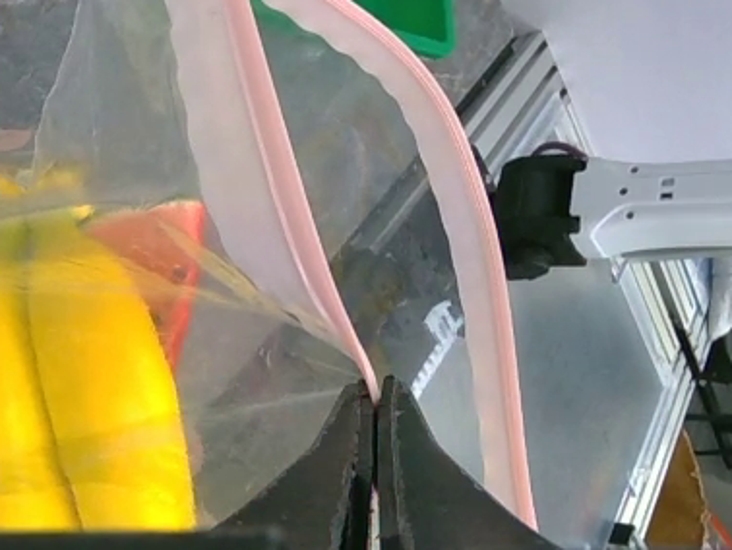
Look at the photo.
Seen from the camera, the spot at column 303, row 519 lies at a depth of 0.08m.
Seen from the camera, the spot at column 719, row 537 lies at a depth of 1.36m.
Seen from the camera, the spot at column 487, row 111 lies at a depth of 0.74m.
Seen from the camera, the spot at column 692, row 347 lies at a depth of 1.09m.
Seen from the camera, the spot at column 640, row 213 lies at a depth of 0.51m.
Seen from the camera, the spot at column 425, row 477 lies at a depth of 0.10m.
